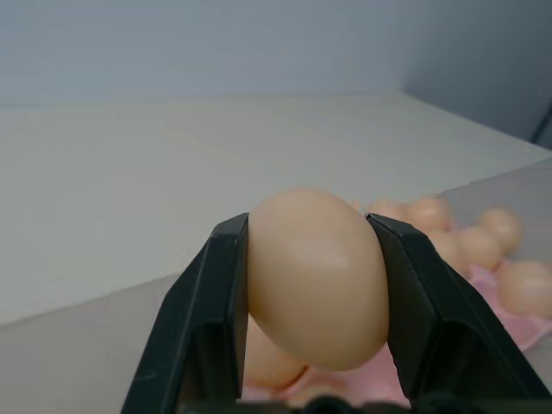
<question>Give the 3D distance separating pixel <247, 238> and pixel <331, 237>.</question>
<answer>Around 2.2 cm.</answer>
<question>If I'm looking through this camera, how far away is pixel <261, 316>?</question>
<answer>Around 8.7 cm.</answer>
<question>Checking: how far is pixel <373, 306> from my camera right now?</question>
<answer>Around 7.8 cm.</answer>
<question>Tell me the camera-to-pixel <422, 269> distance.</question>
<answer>Around 7.0 cm.</answer>
